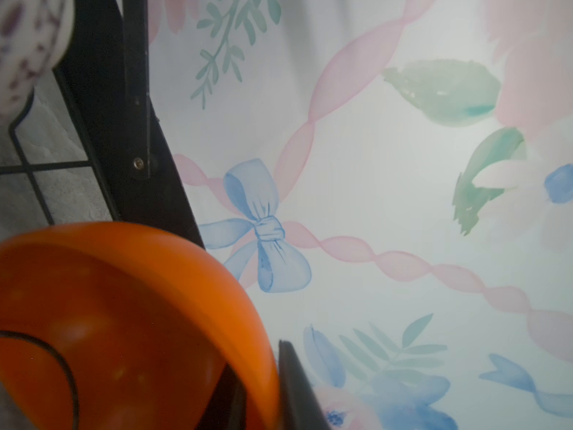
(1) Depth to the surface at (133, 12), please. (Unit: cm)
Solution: Around 9.9 cm
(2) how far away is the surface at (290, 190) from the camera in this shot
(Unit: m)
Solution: Around 0.245 m
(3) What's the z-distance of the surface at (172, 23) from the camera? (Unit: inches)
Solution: Around 8.2 in
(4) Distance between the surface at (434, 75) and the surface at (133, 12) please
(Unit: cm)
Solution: Around 21.7 cm
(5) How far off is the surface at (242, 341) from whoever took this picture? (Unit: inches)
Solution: Around 2.4 in
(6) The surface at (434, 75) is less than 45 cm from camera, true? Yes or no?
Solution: Yes
